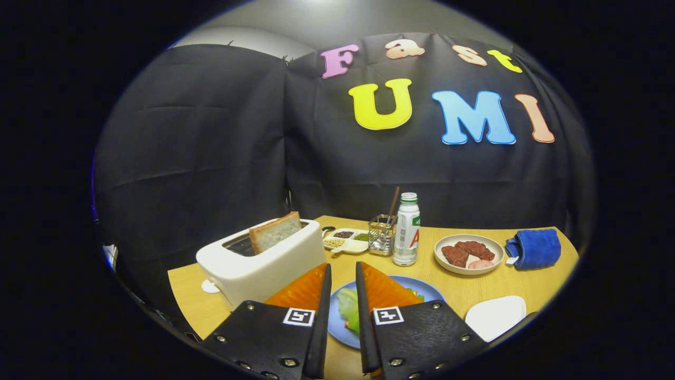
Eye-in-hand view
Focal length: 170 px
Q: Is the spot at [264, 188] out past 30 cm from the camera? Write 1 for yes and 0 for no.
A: 1
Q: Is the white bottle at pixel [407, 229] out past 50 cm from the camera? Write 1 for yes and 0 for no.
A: 0
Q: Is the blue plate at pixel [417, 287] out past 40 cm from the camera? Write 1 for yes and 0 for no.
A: 0
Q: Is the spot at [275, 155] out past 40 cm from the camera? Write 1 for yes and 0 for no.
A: 1
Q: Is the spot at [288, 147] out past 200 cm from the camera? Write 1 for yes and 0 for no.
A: 0
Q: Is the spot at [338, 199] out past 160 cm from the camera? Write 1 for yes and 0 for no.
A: 0
